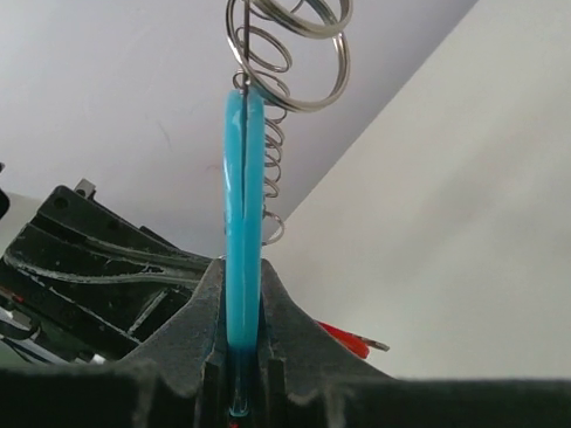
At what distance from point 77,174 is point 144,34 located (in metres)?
0.227

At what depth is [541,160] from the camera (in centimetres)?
45.5

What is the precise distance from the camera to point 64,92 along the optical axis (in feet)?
2.253

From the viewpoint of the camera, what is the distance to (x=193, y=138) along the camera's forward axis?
29.68 inches

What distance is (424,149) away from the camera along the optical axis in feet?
1.975

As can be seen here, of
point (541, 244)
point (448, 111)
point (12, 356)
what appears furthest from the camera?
point (12, 356)

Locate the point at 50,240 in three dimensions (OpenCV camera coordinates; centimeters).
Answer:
(-12.0, 1.3, 24.9)

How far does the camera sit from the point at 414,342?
436 mm

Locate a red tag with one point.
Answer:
(351, 338)

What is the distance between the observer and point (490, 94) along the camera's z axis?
56.9cm

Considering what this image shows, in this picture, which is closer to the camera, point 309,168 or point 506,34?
point 506,34

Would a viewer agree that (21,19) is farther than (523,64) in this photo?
Yes

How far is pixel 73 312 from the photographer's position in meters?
0.248

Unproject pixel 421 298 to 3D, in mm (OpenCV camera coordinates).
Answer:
(120, 76, 460)

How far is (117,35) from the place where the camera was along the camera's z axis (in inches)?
26.82

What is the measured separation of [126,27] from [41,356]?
0.522 meters

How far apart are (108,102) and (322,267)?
1.267 ft
